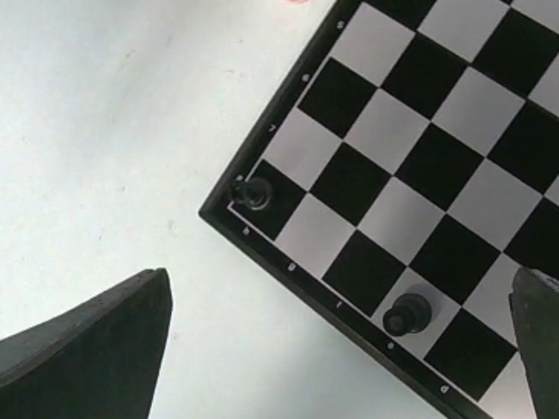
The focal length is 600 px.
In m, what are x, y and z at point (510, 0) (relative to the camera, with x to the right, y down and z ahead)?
(0.108, -0.098, 0.270)

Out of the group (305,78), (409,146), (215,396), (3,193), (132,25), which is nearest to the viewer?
(409,146)

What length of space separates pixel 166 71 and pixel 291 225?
12.8 cm

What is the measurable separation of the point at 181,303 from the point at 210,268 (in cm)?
2.8

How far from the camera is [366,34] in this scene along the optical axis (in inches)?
11.72

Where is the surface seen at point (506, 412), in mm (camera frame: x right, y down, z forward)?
(103, 92, 261)

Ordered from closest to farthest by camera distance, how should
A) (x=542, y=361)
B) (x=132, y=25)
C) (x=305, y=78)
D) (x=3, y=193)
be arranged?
(x=542, y=361) < (x=305, y=78) < (x=132, y=25) < (x=3, y=193)

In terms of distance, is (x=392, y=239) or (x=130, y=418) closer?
(x=130, y=418)

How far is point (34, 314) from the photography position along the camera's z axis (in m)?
0.391

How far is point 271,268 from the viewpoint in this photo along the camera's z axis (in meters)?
0.311

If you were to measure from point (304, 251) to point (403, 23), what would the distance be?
0.405 feet

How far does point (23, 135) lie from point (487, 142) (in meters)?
0.293

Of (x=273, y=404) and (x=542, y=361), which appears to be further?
(x=273, y=404)

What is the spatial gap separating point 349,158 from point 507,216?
0.267 feet

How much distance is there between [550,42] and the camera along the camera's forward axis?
0.261m

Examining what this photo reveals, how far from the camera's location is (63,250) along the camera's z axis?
38.5cm

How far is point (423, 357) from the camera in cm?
27.7

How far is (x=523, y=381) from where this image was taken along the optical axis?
258mm

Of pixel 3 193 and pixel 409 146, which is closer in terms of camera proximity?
pixel 409 146

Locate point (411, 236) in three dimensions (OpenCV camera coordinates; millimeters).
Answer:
(63, 13, 283)

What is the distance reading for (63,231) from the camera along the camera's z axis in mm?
386

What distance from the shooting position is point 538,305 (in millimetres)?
125

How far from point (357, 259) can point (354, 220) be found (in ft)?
0.062
